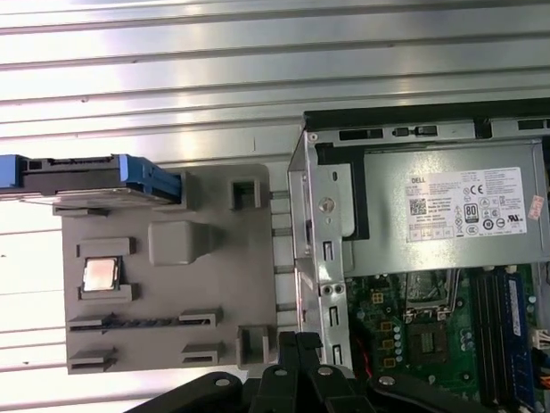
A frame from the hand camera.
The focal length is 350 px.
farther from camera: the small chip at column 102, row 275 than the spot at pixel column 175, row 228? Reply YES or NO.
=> YES.
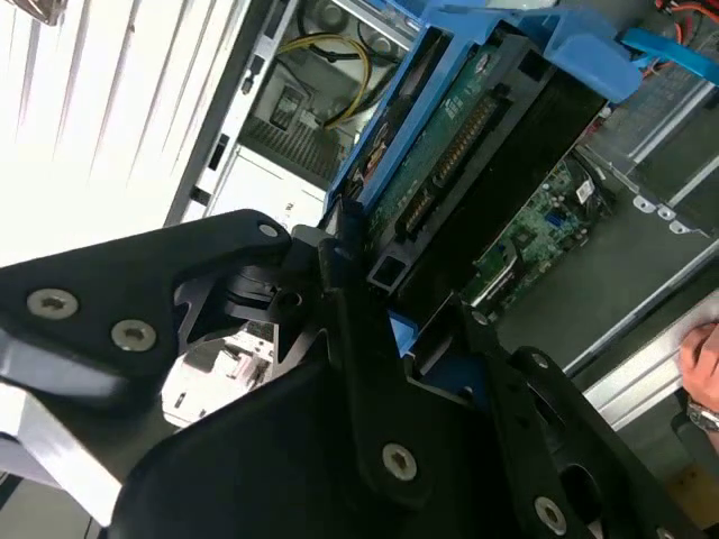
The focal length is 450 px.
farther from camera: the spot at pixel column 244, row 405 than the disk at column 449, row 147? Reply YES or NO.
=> NO.
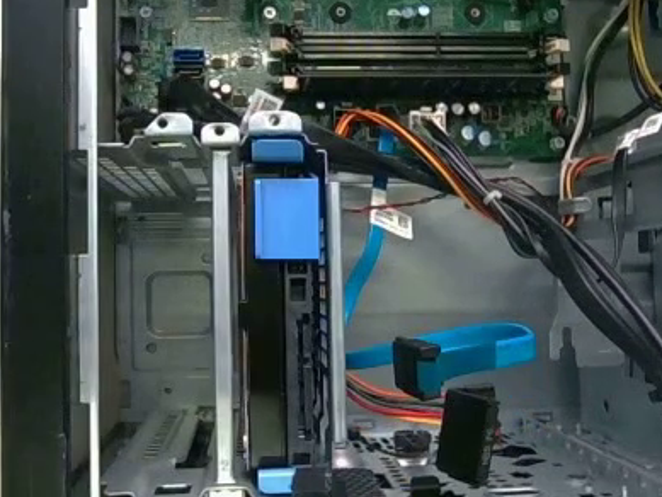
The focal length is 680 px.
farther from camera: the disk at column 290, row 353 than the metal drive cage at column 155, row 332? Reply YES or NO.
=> NO.
